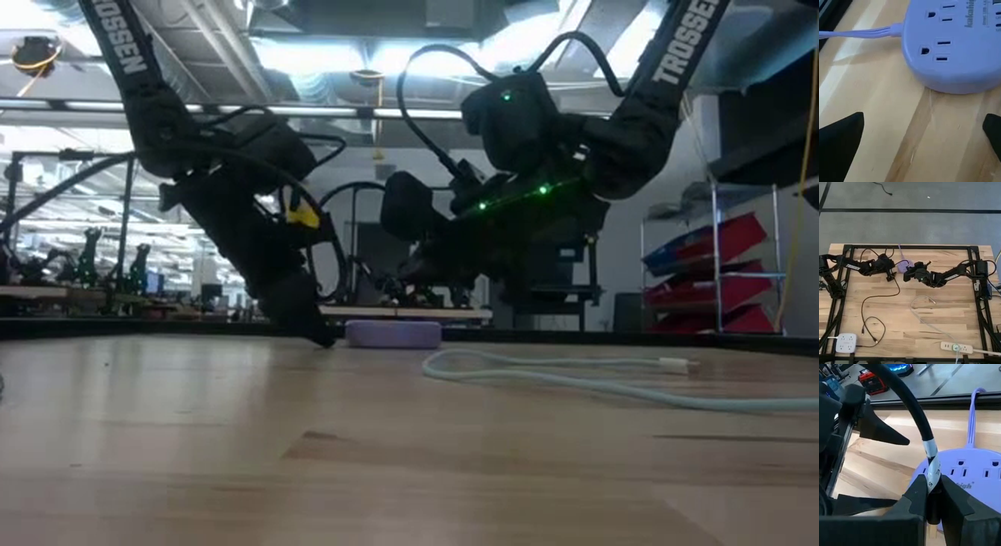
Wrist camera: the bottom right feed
Query: How far must the fingertips go to be at the strip @ (x=979, y=478), in m?
Result: ~0.061m
